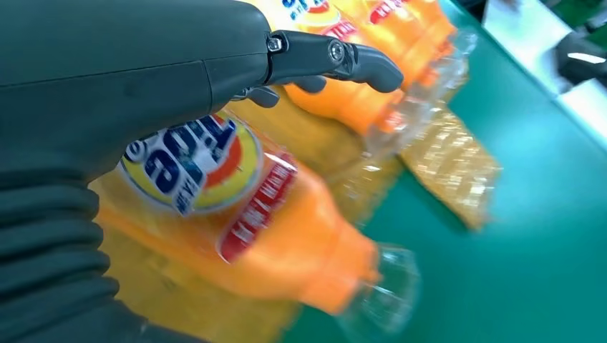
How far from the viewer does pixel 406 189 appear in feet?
0.73

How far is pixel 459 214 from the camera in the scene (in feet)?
0.76

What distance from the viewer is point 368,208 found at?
0.676ft
